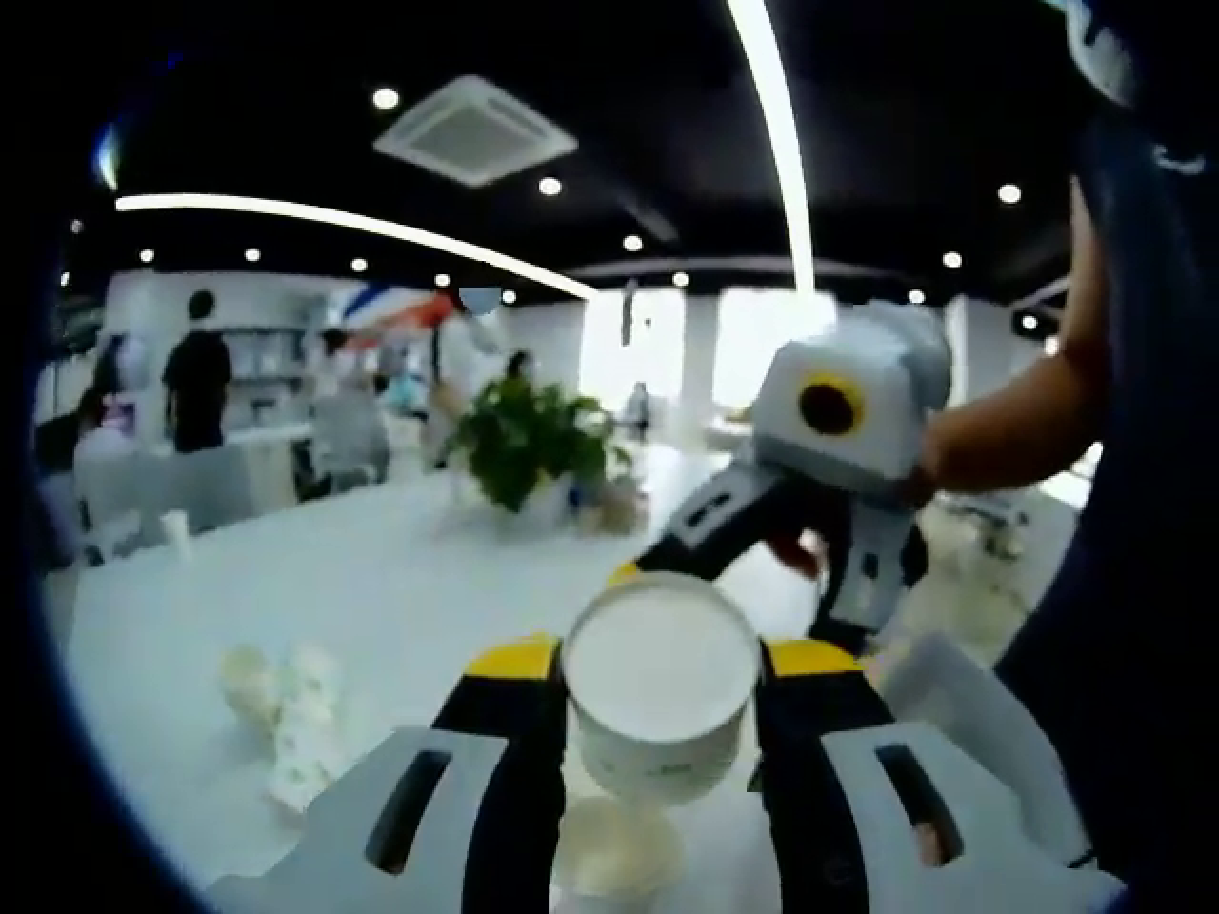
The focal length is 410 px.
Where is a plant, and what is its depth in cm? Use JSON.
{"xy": [526, 437], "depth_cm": 71.3}
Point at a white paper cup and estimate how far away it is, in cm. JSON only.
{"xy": [661, 657], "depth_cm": 9.7}
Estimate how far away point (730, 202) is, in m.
3.07
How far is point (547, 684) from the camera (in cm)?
8.4
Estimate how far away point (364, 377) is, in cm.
366.2
